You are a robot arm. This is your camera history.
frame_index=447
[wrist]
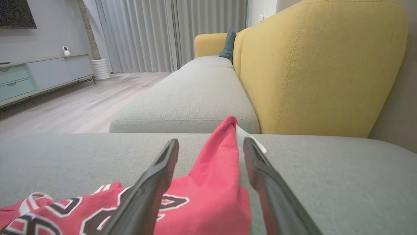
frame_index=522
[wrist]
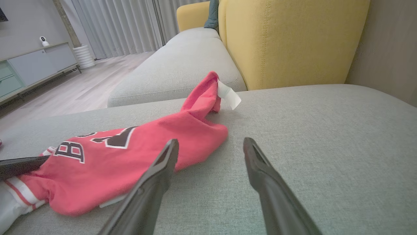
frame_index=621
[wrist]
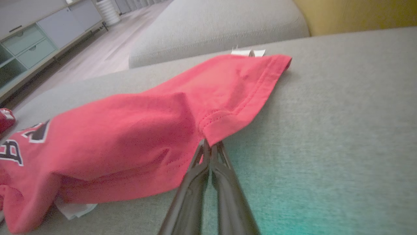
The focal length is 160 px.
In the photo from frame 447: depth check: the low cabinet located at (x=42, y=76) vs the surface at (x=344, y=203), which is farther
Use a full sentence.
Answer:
Of the low cabinet located at (x=42, y=76) and the surface at (x=344, y=203), the one sitting further away is the low cabinet located at (x=42, y=76).
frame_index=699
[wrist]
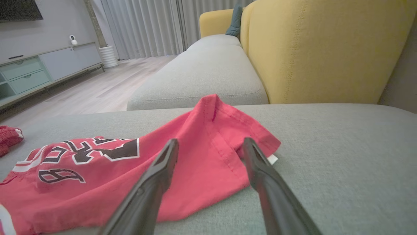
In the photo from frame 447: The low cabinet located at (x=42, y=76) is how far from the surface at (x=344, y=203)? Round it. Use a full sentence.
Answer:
Between the surface at (x=344, y=203) and the low cabinet located at (x=42, y=76), the distance is 2.9 m.
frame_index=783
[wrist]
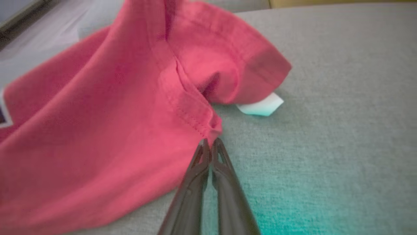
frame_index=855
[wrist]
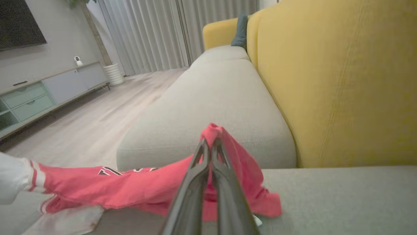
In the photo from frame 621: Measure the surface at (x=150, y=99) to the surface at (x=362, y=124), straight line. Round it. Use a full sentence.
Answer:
Between the surface at (x=150, y=99) and the surface at (x=362, y=124), the distance is 0.2 m.
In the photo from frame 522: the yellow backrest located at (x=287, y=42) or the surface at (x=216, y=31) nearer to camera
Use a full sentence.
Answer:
Comparing how far the yellow backrest located at (x=287, y=42) and the surface at (x=216, y=31) are from the camera, the nearer is the yellow backrest located at (x=287, y=42).
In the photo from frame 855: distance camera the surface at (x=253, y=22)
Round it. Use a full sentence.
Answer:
Along the camera's viewing axis, the surface at (x=253, y=22) is 1.4 m out.
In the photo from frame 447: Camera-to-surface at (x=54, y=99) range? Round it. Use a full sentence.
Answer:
The range from the camera to the surface at (x=54, y=99) is 2.1 m.
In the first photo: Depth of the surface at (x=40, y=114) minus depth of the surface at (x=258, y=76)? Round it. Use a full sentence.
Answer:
The depth offset of the surface at (x=40, y=114) relative to the surface at (x=258, y=76) is 0.9 m.
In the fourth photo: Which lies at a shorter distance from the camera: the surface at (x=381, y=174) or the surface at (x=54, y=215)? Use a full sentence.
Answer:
Depth-wise, of the surface at (x=381, y=174) and the surface at (x=54, y=215), the nearer is the surface at (x=54, y=215).
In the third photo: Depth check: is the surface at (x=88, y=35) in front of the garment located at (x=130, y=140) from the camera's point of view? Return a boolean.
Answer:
false
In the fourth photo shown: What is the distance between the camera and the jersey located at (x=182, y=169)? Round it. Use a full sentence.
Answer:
The jersey located at (x=182, y=169) has a depth from the camera of 0.2 m.
